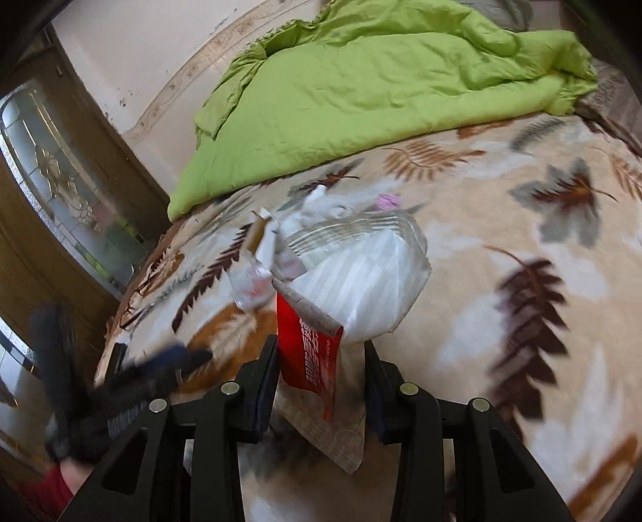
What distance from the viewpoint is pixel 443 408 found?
68 mm

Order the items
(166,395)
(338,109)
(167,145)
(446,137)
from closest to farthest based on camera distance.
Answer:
(166,395)
(446,137)
(338,109)
(167,145)

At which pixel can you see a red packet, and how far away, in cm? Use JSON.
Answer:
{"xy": [309, 353], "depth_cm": 9.4}

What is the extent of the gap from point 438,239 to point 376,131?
29.7 centimetres

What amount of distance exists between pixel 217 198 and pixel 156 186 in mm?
697

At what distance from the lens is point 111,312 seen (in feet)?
2.53

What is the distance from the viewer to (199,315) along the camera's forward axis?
29.4cm

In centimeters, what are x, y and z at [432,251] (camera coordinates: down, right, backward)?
(-2.3, 10.1, -19.8)

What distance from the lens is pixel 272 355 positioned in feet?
0.33

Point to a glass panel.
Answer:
[60,181]

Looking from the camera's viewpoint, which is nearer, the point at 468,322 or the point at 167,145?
the point at 468,322

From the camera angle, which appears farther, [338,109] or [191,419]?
[338,109]

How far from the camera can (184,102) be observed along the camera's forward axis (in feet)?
2.48

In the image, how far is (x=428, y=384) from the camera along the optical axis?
0.13m

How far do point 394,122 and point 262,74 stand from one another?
0.42 meters

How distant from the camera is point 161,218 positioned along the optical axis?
3.449ft

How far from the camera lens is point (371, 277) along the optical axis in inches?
3.30

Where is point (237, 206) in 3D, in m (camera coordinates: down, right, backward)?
(-0.166, -0.185, -0.537)

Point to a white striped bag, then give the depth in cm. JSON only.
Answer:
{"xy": [361, 277], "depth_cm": 8.4}

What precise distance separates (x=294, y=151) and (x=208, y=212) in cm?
30.8
